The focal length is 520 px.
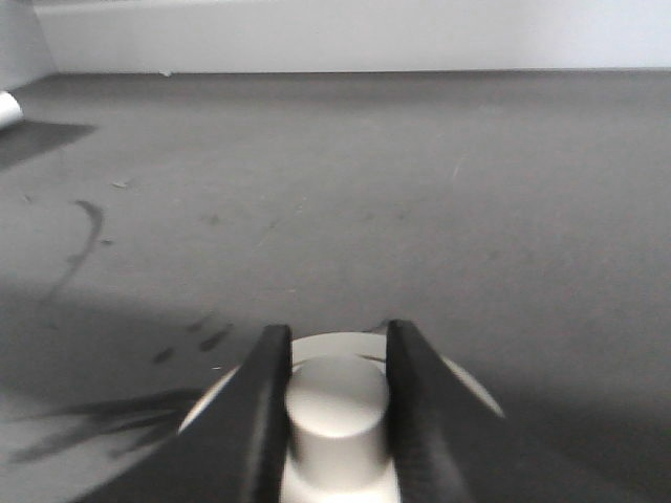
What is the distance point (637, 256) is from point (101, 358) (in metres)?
0.307

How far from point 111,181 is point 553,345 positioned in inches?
15.75

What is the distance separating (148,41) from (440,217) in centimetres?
66.9

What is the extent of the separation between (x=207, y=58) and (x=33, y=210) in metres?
0.452

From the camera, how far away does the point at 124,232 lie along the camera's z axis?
393 mm

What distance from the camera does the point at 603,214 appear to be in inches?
13.65

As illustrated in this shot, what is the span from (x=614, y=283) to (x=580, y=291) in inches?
0.83

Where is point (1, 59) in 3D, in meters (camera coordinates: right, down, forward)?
(-0.546, -0.288, 0.855)

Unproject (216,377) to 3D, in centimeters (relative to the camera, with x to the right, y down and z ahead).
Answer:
(-5.8, 7.1, 25.5)

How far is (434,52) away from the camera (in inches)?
26.95

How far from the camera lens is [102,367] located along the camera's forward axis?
0.269 m

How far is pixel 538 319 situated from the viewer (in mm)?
268

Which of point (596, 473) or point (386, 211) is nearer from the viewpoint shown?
point (596, 473)

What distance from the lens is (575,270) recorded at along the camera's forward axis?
299 mm

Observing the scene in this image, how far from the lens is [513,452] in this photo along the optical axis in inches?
2.91

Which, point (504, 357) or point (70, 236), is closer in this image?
point (504, 357)

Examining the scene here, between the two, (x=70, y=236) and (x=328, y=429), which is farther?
(x=70, y=236)

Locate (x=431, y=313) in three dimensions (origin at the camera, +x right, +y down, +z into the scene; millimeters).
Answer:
(52, 43, 279)

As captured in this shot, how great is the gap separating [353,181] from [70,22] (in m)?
0.707

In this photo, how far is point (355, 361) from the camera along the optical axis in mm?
114

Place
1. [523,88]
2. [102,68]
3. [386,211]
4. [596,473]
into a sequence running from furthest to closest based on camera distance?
1. [102,68]
2. [523,88]
3. [386,211]
4. [596,473]

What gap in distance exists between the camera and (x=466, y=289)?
0.964ft

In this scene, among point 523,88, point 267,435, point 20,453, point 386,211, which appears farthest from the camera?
point 523,88
